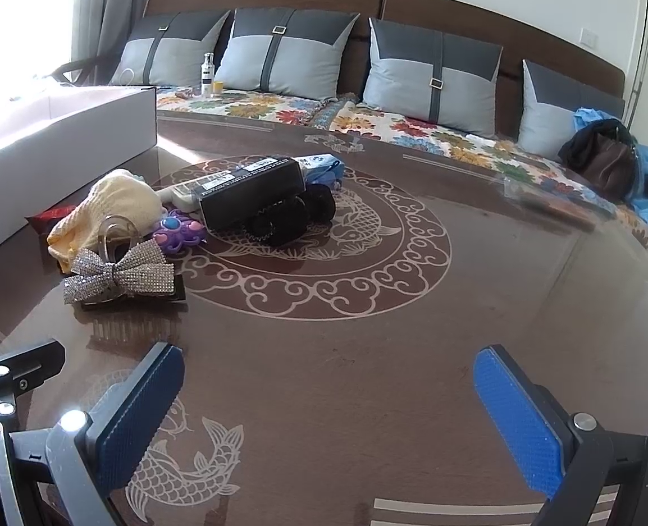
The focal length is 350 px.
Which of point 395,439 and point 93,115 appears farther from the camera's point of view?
point 93,115

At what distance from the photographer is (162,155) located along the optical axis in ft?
1.548

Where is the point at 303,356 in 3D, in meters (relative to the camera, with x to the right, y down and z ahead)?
(-0.013, 0.062, 0.223)

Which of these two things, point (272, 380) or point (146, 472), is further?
point (272, 380)

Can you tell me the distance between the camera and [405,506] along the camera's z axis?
0.478 feet

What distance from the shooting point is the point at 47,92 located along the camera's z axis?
46.5 centimetres

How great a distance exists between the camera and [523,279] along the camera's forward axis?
1.070 feet

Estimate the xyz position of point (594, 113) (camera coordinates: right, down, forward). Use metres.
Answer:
(1.100, -0.589, 0.984)

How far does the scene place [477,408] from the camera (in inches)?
7.84

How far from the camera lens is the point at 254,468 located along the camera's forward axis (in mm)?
156

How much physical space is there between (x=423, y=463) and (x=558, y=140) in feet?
4.665

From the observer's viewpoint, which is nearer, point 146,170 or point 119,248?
point 119,248

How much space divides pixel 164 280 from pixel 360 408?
14.5 cm

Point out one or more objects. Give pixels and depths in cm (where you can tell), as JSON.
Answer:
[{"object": "cream knit glove", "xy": [108, 209], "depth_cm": 22.0}, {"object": "purple toy", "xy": [179, 233], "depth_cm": 28.6}, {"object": "rhinestone bow clip", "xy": [124, 277], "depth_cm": 19.4}, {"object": "black scrunchie", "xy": [287, 223], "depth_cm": 30.6}, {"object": "black box", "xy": [254, 192], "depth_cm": 30.6}, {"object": "long white open box", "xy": [12, 164]}]

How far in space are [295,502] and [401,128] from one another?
3.558ft

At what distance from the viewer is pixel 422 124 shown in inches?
45.94

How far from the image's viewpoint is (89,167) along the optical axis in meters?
0.366

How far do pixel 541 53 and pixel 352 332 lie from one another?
160.3 cm
